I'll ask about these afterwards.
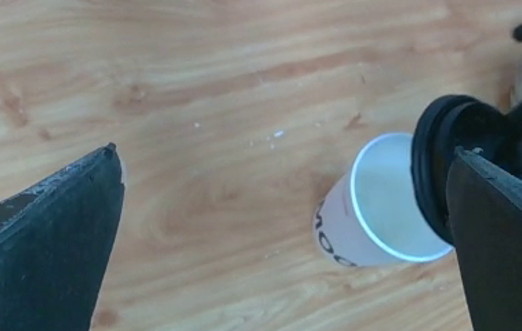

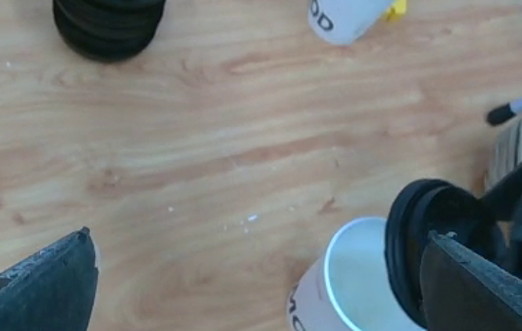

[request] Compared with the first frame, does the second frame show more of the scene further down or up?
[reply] up
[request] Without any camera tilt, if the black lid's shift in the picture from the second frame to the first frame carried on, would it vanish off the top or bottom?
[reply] top
